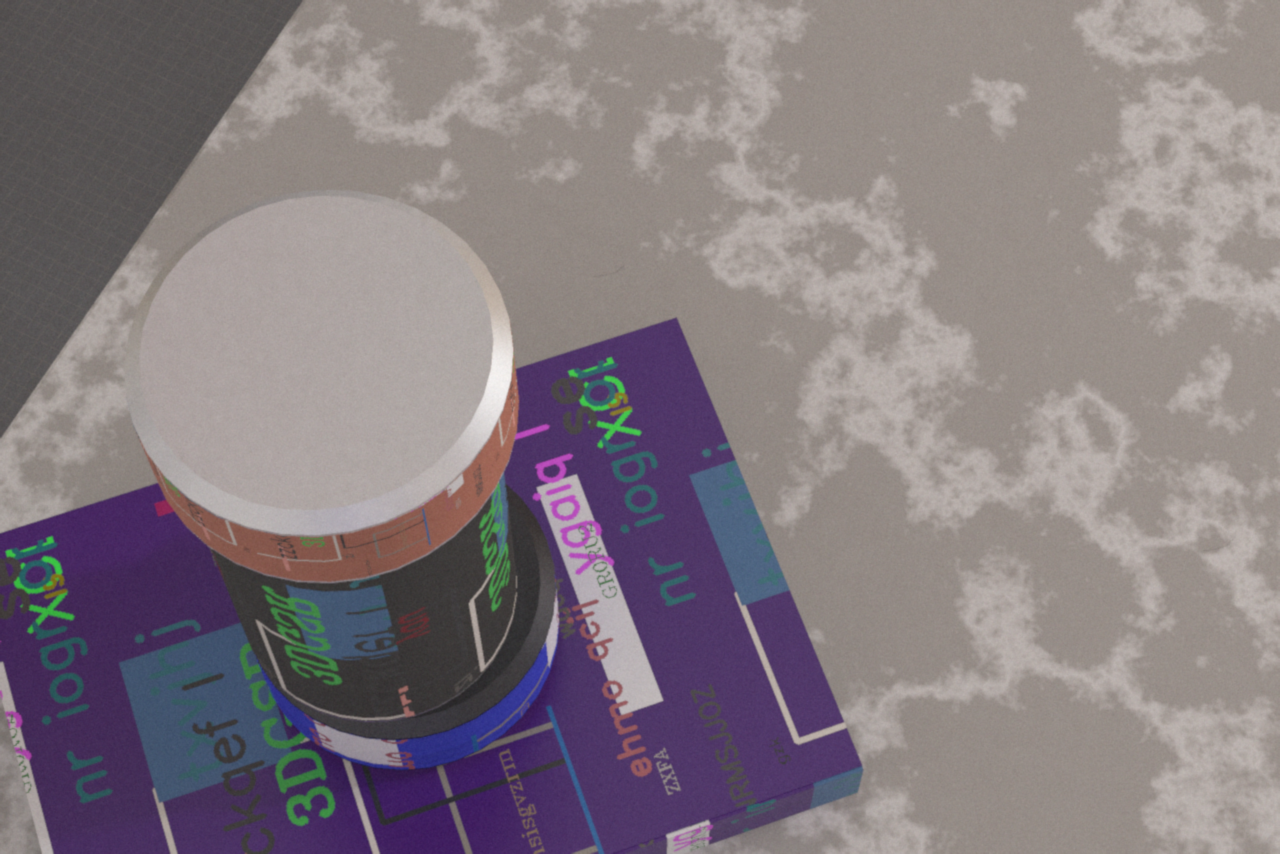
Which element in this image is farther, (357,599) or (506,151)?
(506,151)

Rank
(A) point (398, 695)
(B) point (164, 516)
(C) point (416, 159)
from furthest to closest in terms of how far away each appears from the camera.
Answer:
(C) point (416, 159) > (B) point (164, 516) > (A) point (398, 695)

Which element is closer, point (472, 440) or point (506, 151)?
point (472, 440)

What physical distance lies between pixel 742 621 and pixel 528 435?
85 mm

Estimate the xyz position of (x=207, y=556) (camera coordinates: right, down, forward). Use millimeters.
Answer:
(-124, 37, 714)

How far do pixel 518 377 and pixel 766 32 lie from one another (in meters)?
0.160

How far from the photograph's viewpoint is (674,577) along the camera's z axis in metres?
0.711

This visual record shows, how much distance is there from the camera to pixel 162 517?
2.360 feet

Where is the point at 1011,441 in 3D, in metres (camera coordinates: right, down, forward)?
(0.113, 0.004, 0.754)

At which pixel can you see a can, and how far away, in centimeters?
[324, 385], 53.6 centimeters

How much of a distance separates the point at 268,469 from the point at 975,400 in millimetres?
295

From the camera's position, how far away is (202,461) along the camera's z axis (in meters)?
0.529

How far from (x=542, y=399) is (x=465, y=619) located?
5.23 inches

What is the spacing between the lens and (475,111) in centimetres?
80.5

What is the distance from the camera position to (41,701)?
69.5cm

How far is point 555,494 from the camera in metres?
0.722

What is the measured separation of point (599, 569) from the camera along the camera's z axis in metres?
0.712

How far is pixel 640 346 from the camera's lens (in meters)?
0.743
